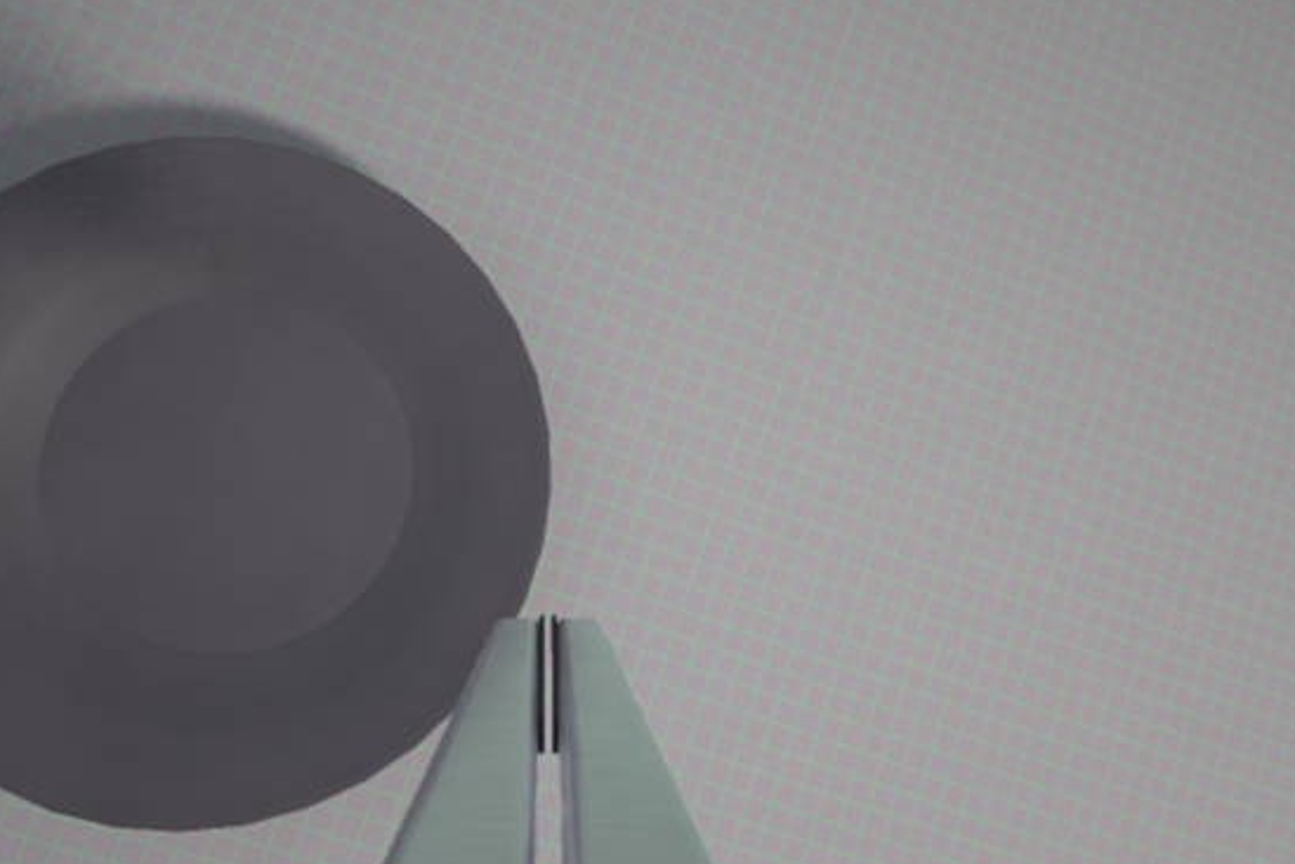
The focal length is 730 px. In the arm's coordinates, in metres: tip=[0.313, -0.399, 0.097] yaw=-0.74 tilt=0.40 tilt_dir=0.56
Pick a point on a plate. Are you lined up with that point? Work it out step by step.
Plate: at (185, 482)
Spot straight below the gripper: (506, 544)
Error right in the picture ~ -0.097 m
Error up in the picture ~ 0.017 m
Picture right, in the arm's axes = (cos(yaw), sin(yaw)) = (cos(-0.74), sin(-0.74)) = (0.738, -0.674)
Picture up, in the arm's axes = (-sin(yaw), cos(yaw)) = (0.674, 0.738)
Move = error right * picture right + error up * picture up = -0.097 * (0.738, -0.674) + 0.017 * (0.674, 0.738) = (-0.060, 0.078) m
New position = tip + move = (0.313, -0.399) + (-0.060, 0.078) = (0.253, -0.321) m
Distance to move = sqrt((-0.060)**2 + 0.078**2) = 0.098 m
Lined up (within 0.02 m)? 0.098 >= 0.02, so no
